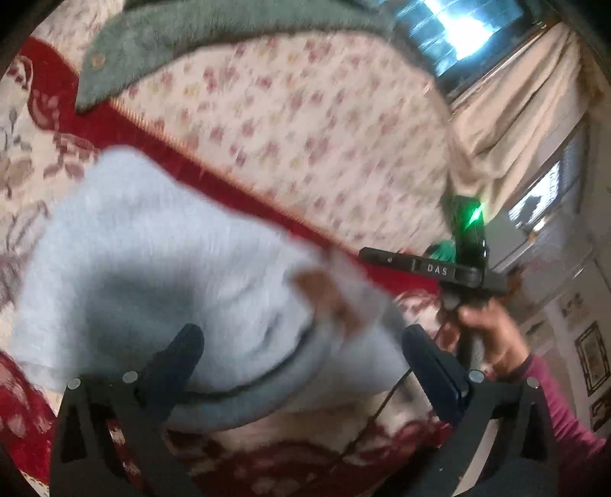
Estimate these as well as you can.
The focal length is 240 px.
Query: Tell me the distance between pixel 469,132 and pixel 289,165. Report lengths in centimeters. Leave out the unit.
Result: 85.4
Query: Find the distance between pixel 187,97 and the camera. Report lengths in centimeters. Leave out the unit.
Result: 31.0
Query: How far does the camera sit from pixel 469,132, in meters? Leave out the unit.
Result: 0.705
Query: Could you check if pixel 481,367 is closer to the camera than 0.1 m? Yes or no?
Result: no
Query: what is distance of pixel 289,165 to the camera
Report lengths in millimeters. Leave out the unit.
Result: 445
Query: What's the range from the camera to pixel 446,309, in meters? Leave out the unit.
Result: 0.229
